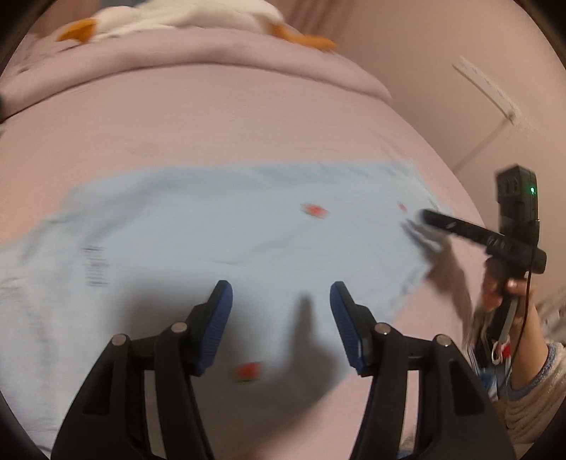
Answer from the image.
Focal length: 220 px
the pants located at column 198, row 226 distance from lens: 0.15 metres
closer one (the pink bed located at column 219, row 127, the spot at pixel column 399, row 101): the pink bed located at column 219, row 127
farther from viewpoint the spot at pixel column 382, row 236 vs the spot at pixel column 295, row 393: the spot at pixel column 382, row 236
